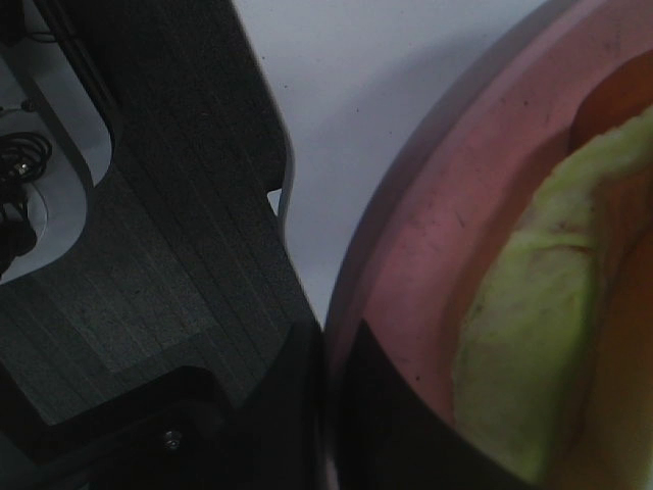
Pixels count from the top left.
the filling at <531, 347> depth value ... 12.5 cm
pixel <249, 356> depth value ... 130.4 cm
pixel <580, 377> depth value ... 12.7 cm
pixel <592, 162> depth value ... 11.9 cm
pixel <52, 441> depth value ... 26.1 cm
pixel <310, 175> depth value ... 26.5 cm
